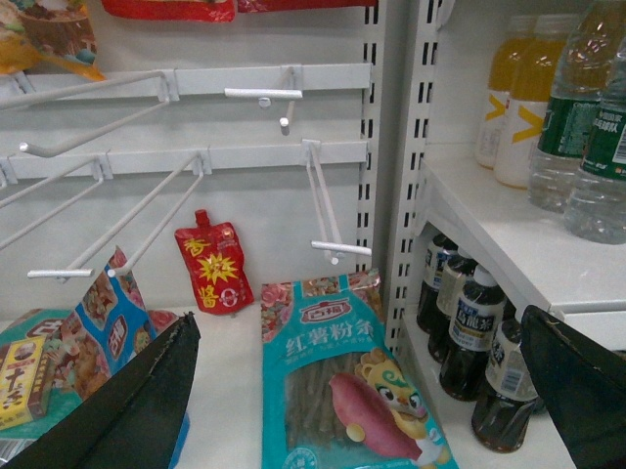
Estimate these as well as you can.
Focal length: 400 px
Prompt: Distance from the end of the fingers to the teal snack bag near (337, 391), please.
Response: 38.4 cm

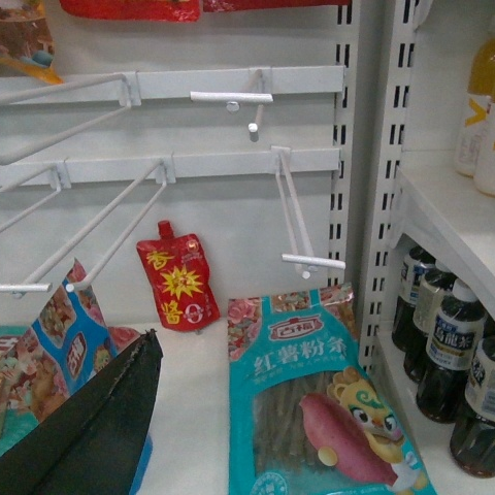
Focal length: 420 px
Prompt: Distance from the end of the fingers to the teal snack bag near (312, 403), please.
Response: 39.0 cm

